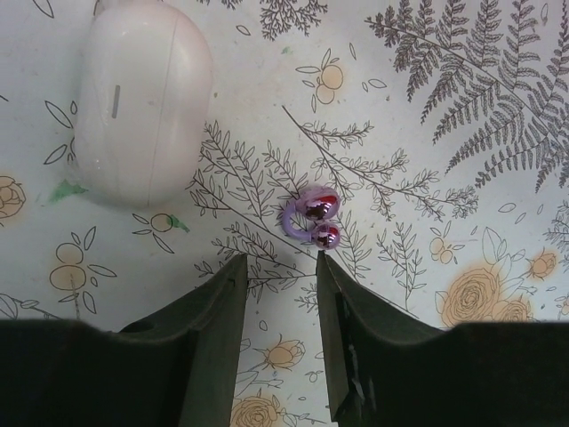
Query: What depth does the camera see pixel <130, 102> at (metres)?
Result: About 0.107 metres.
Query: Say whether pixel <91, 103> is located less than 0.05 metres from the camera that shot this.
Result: No.
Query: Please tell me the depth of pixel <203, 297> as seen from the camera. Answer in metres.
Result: About 0.095 metres.
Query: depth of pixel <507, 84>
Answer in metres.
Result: About 0.176 metres.
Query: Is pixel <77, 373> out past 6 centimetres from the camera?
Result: No.
